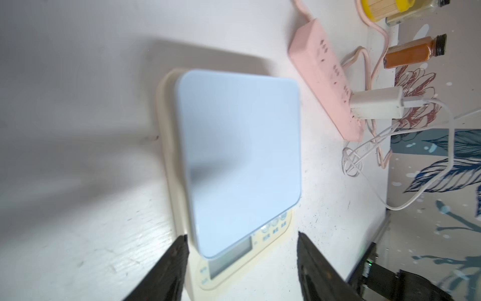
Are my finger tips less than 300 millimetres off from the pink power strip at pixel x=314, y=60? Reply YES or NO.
YES
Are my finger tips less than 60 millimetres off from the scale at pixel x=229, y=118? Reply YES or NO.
NO
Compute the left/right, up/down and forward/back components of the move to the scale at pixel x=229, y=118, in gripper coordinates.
left: 7 millimetres, up: 49 millimetres, forward: 60 millimetres
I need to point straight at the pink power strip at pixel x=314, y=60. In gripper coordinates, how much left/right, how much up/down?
right: 88 millimetres, up: 84 millimetres
